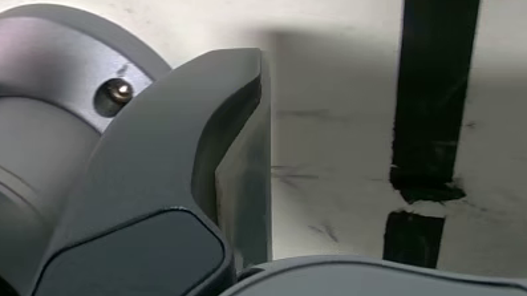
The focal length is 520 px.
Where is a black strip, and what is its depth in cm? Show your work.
Position in the image: (434, 68)
Edges: (398, 66), (469, 71)
Size in the image = √((469 − 398)² + (71 − 66)²) = 71 px
Actual size ≈ 1.9 cm
Distance from the camera = focal length × actual size ÷ size in the image = 520 × 1.9 ÷ 71 = 13.9 cm
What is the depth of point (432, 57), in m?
0.14
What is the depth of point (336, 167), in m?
0.17
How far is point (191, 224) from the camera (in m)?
0.07
